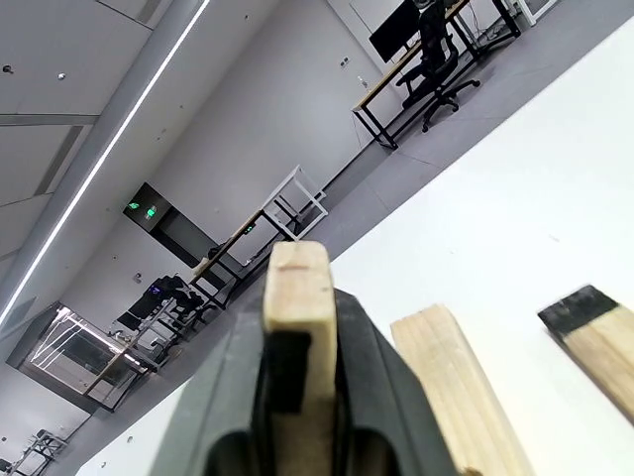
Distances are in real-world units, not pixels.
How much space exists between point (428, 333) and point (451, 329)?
0.015 meters

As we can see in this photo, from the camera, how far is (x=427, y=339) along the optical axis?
0.617 ft

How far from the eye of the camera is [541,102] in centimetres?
33.1

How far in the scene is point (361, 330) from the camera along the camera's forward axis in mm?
72

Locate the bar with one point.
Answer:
(297, 317)

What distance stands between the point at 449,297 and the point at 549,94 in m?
0.282

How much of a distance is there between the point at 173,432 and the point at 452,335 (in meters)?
0.162

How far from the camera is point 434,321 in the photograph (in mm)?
195

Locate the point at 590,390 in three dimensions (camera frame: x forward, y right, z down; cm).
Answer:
(12.7, 11.8, 5.6)

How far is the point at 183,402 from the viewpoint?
6.1cm

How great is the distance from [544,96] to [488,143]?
2.80 inches

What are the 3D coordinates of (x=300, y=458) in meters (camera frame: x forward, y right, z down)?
(0.067, -0.003, 0.044)

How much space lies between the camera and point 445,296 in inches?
9.21

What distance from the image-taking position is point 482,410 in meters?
0.137

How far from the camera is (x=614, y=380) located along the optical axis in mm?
120
